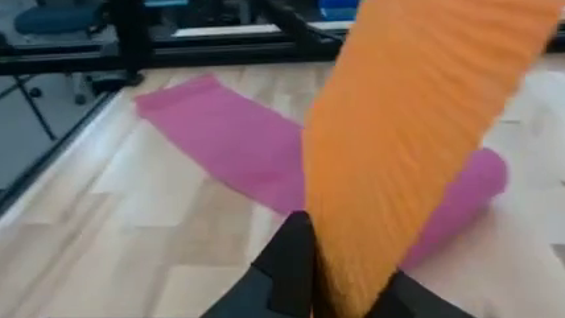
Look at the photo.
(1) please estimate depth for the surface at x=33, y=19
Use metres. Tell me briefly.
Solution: In this image, the depth of the surface at x=33, y=19 is roughly 2.330 metres.
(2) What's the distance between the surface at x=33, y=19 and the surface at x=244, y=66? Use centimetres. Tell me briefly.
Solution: The 3D distance between the surface at x=33, y=19 and the surface at x=244, y=66 comes to 234.1 centimetres.
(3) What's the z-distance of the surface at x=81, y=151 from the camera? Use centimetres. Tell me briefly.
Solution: Measured from the camera, the surface at x=81, y=151 is 37.4 centimetres away.
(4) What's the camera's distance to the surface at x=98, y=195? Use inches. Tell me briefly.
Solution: Measured from the camera, the surface at x=98, y=195 is 12.4 inches away.
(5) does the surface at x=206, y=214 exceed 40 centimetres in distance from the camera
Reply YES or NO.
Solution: NO.
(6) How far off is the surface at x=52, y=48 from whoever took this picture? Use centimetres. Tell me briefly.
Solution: The surface at x=52, y=48 is at a depth of 58.1 centimetres.
